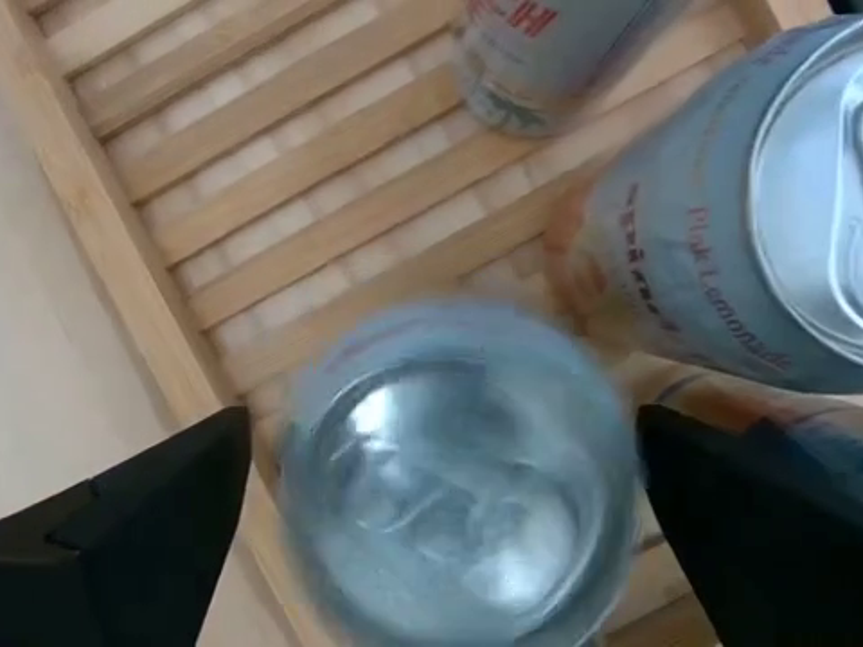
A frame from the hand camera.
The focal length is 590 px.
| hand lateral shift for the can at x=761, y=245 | 4.5 cm right |
